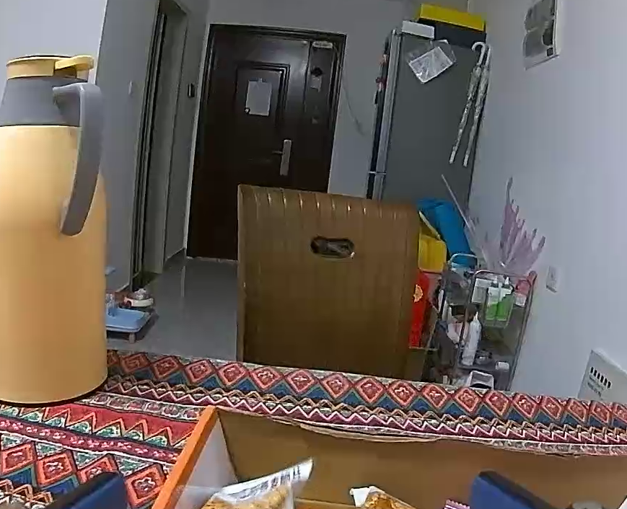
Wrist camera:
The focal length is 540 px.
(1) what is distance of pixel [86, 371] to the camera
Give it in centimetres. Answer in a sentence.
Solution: From the viewpoint of this photo, pixel [86, 371] is 46.1 centimetres away.
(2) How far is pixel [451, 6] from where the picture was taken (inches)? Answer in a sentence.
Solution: The camera is separated from pixel [451, 6] by 135.3 inches.
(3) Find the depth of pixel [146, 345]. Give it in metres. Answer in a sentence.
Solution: In this image, the depth of pixel [146, 345] is roughly 2.610 metres.
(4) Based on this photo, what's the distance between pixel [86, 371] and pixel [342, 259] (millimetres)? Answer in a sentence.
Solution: The Euclidean distance from pixel [86, 371] to pixel [342, 259] measures 711 millimetres.
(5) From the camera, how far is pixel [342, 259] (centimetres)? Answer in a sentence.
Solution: The distance from the camera to pixel [342, 259] is 111.2 centimetres.
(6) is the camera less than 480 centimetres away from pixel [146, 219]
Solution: Yep.
